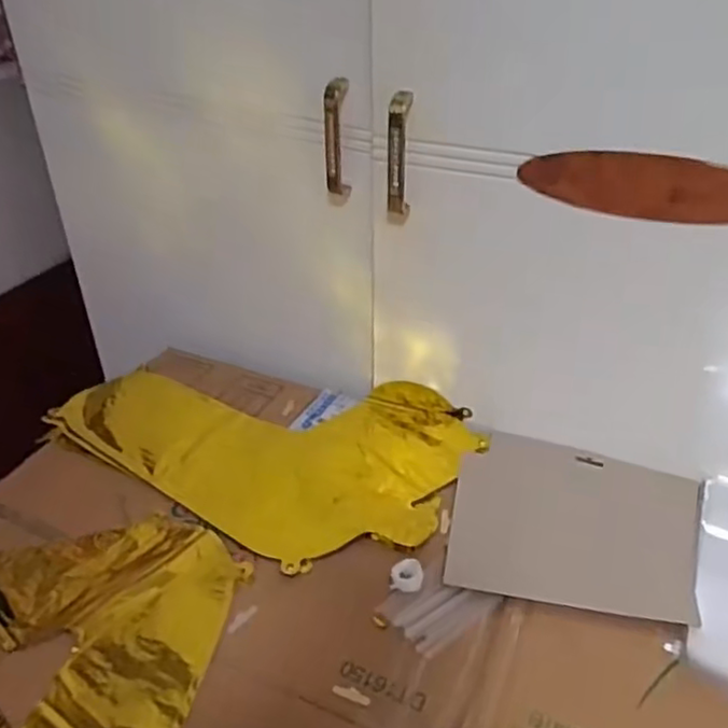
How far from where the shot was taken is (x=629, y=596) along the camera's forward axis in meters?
0.597

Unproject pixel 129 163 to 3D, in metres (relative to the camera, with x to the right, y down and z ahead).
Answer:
(-0.286, -0.245, 0.869)

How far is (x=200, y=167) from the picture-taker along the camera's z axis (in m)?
0.850

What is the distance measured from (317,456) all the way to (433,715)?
285 mm

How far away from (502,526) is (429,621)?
0.141 metres

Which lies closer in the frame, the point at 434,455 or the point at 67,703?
the point at 67,703

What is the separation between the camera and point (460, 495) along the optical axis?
2.164 ft

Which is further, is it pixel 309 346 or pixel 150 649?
pixel 309 346

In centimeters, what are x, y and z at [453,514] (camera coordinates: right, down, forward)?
(8.1, 13.5, 63.8)

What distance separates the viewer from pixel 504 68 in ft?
2.279

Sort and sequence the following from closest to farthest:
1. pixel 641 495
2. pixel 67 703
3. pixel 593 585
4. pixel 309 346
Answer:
pixel 67 703
pixel 593 585
pixel 641 495
pixel 309 346

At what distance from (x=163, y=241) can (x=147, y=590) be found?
1.551ft

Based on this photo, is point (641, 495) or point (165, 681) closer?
point (165, 681)

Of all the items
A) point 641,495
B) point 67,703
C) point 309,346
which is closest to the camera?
point 67,703

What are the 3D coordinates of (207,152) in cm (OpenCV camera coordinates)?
(-18.5, -24.9, 84.0)

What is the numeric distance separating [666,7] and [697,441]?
1.337ft

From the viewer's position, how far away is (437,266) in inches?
28.18

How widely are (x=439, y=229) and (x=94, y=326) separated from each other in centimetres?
57.3

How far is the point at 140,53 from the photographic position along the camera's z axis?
0.797 meters

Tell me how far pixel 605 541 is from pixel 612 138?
15.37 inches

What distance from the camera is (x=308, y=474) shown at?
68.9cm

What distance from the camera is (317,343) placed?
85.0cm

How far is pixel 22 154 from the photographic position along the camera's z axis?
1176mm
